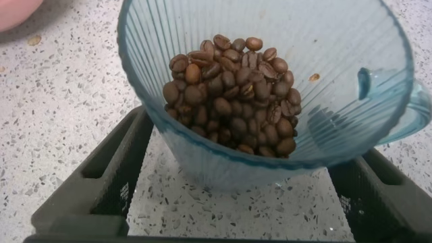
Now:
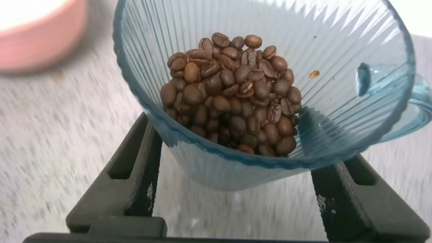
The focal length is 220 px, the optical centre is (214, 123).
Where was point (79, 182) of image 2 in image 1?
[72, 153]
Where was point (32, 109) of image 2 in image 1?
[9, 79]
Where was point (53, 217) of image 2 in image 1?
[47, 193]
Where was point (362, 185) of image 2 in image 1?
on the gripper
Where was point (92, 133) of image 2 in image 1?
[82, 98]
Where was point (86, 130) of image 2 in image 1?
[75, 95]
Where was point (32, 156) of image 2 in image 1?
[15, 130]
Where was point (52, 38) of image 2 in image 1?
out of view
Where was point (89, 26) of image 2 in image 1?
out of view
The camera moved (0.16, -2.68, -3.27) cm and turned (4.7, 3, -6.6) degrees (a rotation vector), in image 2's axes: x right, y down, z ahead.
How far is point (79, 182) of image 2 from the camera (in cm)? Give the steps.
In image 1: (72, 153)
Lens distortion: small
With the camera's turn undone = (72, 153) rotated by (-4.7, -3, 6.6) degrees = (50, 155)
Disparity in x = 50 - 79 = -29 px
Pixels from centre = 50 - 214 = -164 px
Depth = (focal length * move right - pixels from centre * move ahead) / disparity = (220 * 0.16 - (-164) * (-3.27)) / (-29) = (35.2 - 536.28) / (-29) = -501.08 / (-29) = 17.3 cm
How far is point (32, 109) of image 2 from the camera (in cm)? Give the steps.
In image 1: (9, 79)
Lens distortion: small
With the camera's turn undone = (9, 79) rotated by (-4.7, -3, 6.6) degrees = (-4, 71)
Disparity in y = 71 - 109 = -38 px
Pixels from centre = 71 - 123 = -52 px
Depth = (focal length * move down - pixels from centre * move ahead) / disparity = (220 * (-2.68) - (-52) * (-3.27)) / (-38) = (-589.6 - 170.04) / (-38) = -759.64 / (-38) = 20.0 cm
